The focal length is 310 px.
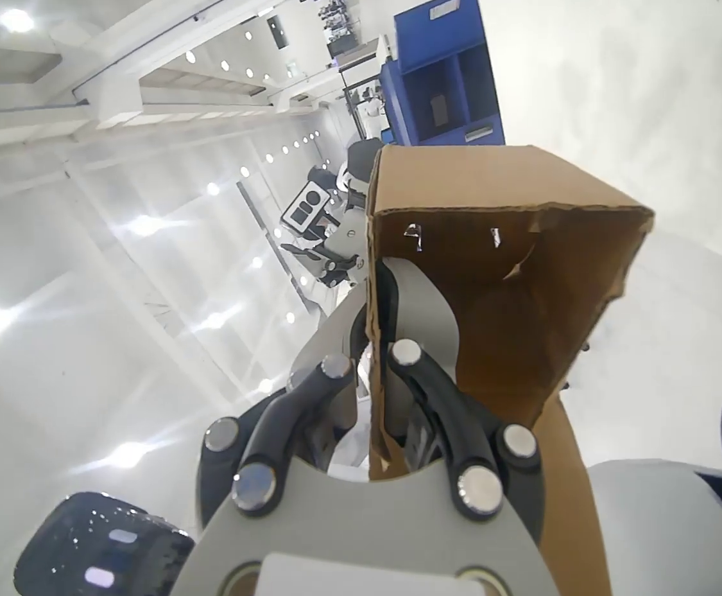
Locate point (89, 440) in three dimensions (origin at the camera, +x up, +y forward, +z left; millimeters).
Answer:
(-1290, 2628, 2420)

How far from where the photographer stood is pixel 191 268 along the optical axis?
161.02 inches

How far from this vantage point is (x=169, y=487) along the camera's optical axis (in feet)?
10.217

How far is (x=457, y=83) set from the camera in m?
1.094

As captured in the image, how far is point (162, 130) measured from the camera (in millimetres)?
4196

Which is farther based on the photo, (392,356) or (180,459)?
(180,459)

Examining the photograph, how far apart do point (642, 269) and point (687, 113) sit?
169mm

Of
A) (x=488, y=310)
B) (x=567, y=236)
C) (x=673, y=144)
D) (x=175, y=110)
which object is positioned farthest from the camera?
(x=175, y=110)

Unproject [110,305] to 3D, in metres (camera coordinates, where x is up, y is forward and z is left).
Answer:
(-0.081, 3.076, 2.607)

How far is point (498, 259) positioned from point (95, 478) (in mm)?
3786

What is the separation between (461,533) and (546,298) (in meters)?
0.126

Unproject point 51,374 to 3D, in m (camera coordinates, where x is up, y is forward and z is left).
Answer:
(-0.678, 2.504, 2.688)

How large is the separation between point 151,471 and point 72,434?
0.841 metres

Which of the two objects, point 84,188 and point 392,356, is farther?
point 84,188

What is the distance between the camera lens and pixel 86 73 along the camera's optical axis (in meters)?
3.016

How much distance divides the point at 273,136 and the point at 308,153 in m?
0.883

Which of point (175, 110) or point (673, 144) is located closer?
point (673, 144)

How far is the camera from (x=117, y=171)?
3.460 meters

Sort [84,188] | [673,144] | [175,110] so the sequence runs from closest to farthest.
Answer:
[673,144]
[84,188]
[175,110]

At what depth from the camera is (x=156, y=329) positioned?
345.5cm

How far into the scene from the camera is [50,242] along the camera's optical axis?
2.707m

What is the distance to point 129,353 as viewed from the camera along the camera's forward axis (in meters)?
3.141

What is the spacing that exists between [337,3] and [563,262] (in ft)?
22.105
